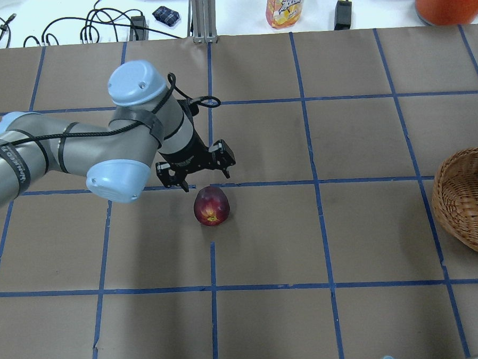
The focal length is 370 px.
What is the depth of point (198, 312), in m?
0.77
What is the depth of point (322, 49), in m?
1.03
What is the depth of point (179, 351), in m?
0.74
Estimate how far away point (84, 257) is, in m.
0.83
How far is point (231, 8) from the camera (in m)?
1.23
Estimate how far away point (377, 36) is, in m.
1.04
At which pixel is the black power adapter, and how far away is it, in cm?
(142, 34), 117.1 cm
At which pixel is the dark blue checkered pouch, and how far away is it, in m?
(169, 17), 1.208 m
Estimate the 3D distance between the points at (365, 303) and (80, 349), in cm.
58.3
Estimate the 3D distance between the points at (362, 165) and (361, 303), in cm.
32.0
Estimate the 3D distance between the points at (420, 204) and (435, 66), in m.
0.41
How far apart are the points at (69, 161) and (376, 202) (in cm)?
66.8
